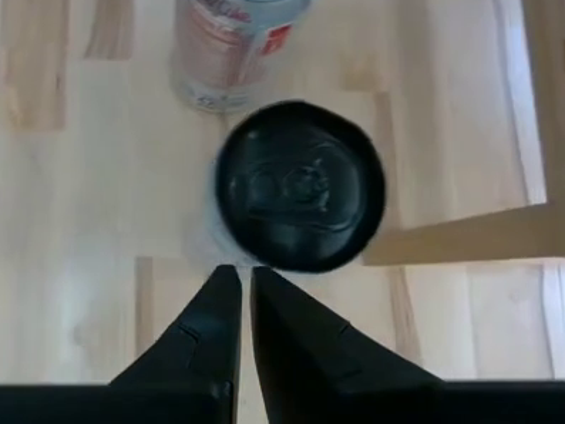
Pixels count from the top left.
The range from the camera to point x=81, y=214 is 26.9cm.
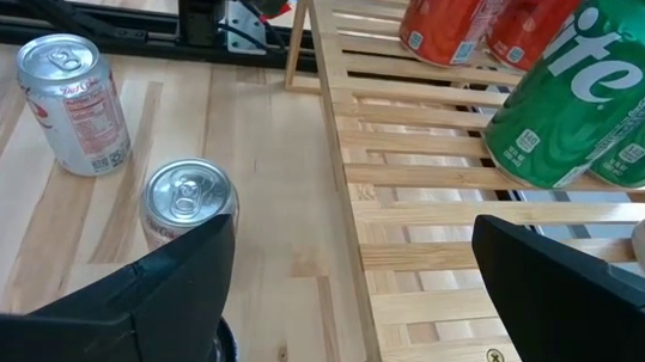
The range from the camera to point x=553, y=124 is 21.2cm.
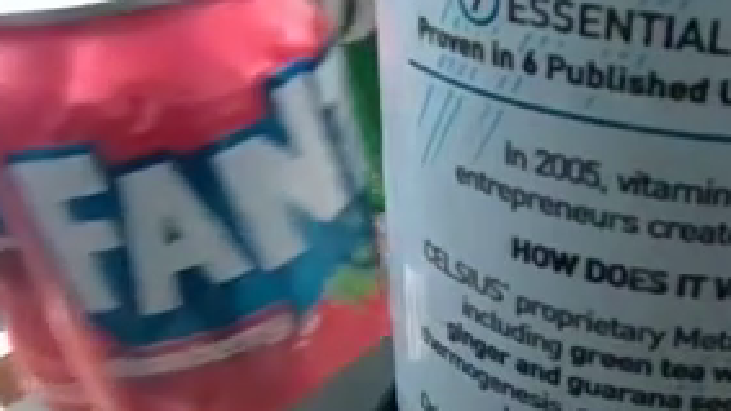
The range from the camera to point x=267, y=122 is 14.7cm.
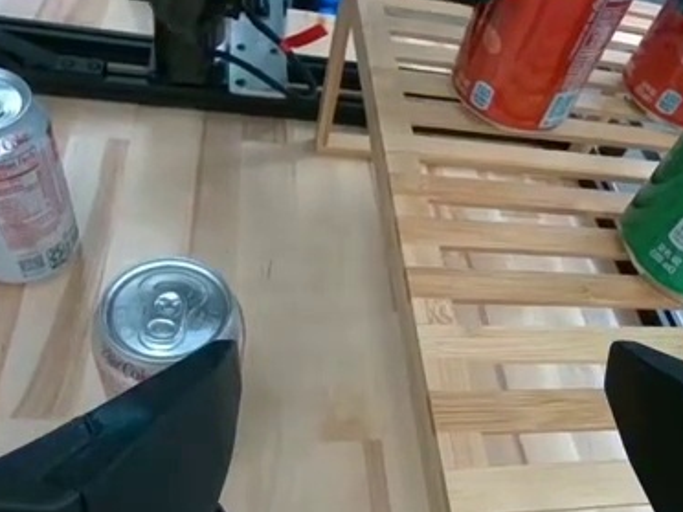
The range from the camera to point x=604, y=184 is 30.3cm.
